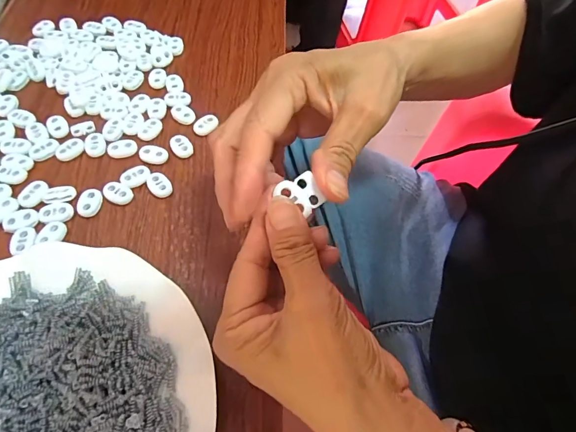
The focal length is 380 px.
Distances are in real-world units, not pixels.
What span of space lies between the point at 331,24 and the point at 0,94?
845 mm

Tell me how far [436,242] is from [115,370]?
308mm

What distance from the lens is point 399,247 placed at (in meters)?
0.416

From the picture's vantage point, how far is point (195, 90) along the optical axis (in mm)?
343

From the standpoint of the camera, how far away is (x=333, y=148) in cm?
19.9

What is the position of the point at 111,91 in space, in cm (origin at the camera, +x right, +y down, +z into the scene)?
(-15.4, -10.8, 32.7)

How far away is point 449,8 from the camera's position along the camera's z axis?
1.216 meters

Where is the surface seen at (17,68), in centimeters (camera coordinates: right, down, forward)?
(-24.2, -13.2, 33.3)

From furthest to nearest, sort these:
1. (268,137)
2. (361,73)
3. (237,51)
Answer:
(237,51), (361,73), (268,137)

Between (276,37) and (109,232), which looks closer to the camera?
(109,232)

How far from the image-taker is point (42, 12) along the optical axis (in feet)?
1.232

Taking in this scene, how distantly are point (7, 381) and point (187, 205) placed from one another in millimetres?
149

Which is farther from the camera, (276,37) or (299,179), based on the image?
(276,37)

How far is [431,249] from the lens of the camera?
15.22 inches

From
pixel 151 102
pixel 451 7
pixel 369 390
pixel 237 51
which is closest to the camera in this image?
pixel 369 390

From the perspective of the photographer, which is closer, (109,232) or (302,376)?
(302,376)

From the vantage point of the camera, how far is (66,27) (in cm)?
36.8

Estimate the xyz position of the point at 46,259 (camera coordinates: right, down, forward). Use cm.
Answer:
(-15.1, 2.7, 23.4)

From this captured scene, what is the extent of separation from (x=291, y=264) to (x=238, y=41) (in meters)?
0.295

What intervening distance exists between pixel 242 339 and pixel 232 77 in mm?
265

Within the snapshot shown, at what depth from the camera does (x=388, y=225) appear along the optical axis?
428 mm

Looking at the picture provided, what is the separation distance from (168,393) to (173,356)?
0.019m

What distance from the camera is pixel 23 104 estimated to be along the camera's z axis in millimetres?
320
